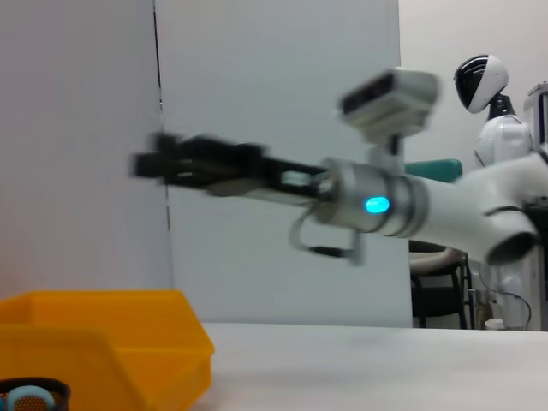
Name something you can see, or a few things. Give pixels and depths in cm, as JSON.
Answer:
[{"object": "trash can", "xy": [103, 342], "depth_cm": 41.0}]

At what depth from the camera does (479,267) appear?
2.14 meters

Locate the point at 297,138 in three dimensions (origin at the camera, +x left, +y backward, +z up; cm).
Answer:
(-4.7, -82.9, 11.0)

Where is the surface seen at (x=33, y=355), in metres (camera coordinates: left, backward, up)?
(0.192, -0.432, -0.122)

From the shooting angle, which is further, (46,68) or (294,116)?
(294,116)

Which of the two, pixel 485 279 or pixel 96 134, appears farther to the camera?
pixel 485 279

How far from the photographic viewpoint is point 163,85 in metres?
0.88

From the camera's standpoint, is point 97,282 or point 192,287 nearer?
point 97,282

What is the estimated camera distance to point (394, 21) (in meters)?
0.78

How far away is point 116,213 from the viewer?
2.479ft

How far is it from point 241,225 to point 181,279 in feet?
0.47

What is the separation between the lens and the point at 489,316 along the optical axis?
2.29 m

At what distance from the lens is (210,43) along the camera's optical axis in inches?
33.65

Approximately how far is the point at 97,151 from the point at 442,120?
78.18 inches

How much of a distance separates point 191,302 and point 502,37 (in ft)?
6.76

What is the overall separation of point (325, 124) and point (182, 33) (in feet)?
0.93

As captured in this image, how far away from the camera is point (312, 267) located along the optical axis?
83.8cm

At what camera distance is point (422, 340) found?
72.5 centimetres
